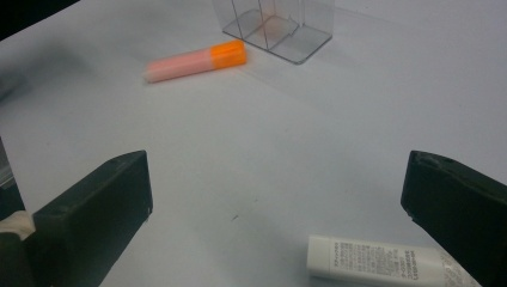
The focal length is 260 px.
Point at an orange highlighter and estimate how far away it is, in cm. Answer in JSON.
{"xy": [223, 56], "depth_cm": 27.0}
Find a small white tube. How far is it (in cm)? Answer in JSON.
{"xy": [365, 262], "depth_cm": 13.0}
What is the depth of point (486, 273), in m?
0.064
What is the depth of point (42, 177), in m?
0.241
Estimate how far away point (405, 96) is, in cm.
21.0
